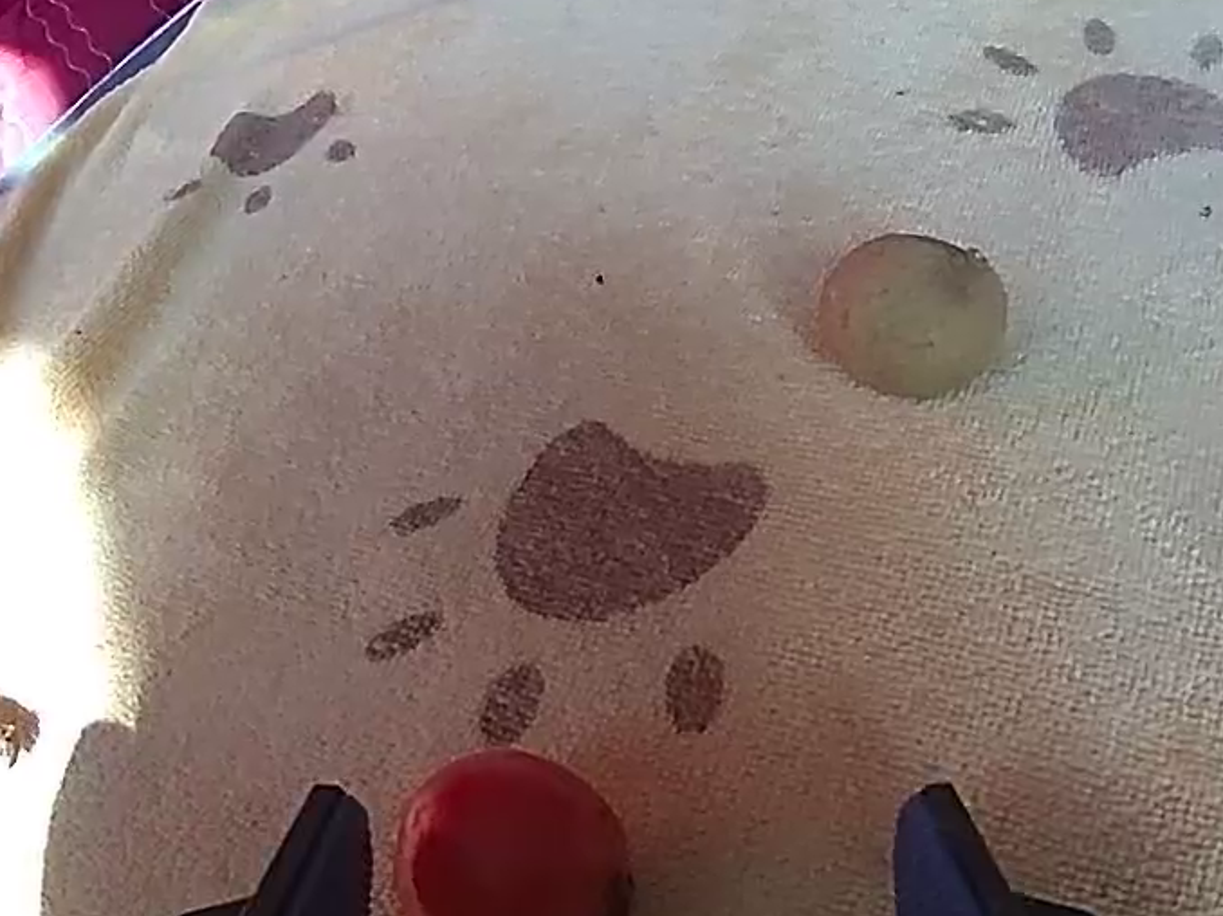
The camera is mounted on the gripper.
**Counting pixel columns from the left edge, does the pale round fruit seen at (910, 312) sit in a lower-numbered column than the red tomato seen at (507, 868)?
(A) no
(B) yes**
(A)

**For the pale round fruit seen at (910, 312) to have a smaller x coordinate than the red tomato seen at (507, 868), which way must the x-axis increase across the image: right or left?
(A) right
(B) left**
(B)

